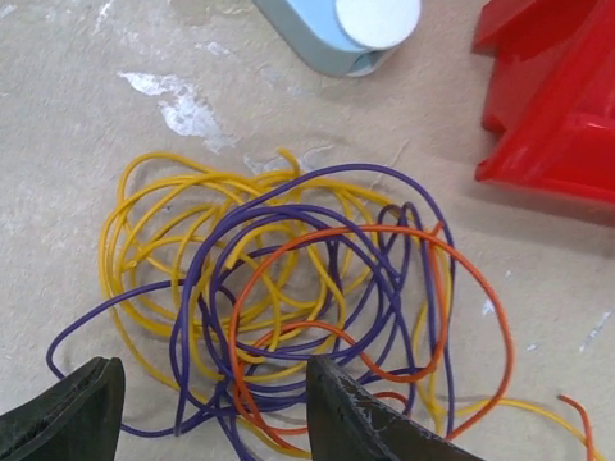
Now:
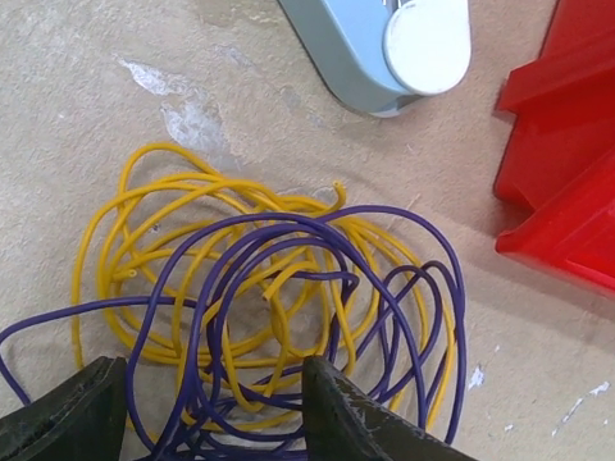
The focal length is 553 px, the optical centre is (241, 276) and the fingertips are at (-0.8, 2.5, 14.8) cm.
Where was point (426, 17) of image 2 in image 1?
out of view
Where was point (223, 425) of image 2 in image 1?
[247, 385]
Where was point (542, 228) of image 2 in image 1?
[510, 153]
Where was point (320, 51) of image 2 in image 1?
[287, 29]
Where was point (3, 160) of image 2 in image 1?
[37, 172]
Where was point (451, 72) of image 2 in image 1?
[403, 23]
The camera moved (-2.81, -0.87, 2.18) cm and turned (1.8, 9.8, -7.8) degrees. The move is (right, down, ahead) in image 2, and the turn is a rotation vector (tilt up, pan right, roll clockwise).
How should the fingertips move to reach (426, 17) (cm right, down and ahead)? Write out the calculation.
Same point in image 1: out of view, so can't triangulate
Depth: about 14.6 cm
Right of the camera = (x - centre x) * depth / focal length = (426 - 241) * 14.6 / 553 = 4.9 cm
Down from the camera = (y - centre y) * depth / focal length = (17 - 276) * 14.6 / 553 = -6.8 cm
From the fingertips = (right, down, depth) - fingertips = (4.9, -6.8, 14.6) - (-0.8, 2.5, 14.8) = (5.7, -9.3, -0.2) cm
Between the fingers? no
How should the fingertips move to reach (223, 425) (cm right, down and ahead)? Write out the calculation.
Same point in image 1: (247, 385)
Lens distortion: small
Without the rotation = (247, 385) rotated by (-1.8, -9.8, 7.8) degrees = (135, 398)
Shift in x = 135 - 223 = -88 px
Pixels from centre = 135 - 241 = -106 px
Depth = (focal length * move right - pixels from centre * move ahead) / shift = (553 * (-2.81) - (-106) * 2.18) / (-88) = (-1553.93 - (-231.08)) / (-88) = -1322.85 / (-88) = 15.0 cm
Right of the camera = (x - centre x) * depth / focal length = (223 - 241) * 15.0 / 553 = -0.5 cm
Down from the camera = (y - centre y) * depth / focal length = (425 - 276) * 15.0 / 553 = 4.0 cm
From the fingertips = (right, down, depth) - fingertips = (-0.5, 4.0, 15.0) - (-0.8, 2.5, 14.8) = (0.3, 1.5, 0.2) cm
Between the fingers? maybe
